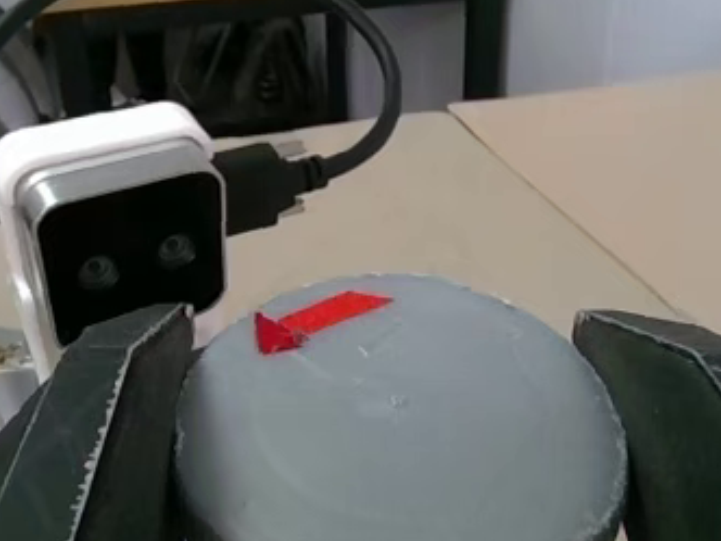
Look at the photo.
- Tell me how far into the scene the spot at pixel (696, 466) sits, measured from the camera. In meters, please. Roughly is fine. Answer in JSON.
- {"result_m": 0.08}
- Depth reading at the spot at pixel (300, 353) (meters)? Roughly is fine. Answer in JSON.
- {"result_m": 0.10}
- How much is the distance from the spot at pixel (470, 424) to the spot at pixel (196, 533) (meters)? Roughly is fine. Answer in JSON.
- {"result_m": 0.03}
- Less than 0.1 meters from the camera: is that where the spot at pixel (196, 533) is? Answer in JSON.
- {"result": true}
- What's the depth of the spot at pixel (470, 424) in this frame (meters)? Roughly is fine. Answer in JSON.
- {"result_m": 0.09}
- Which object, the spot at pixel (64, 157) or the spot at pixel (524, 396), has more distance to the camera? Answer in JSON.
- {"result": "spot at pixel (64, 157)"}
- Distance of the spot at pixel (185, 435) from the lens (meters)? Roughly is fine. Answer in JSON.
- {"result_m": 0.09}
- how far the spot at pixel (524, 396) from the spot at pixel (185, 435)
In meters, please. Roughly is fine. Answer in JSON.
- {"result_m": 0.04}
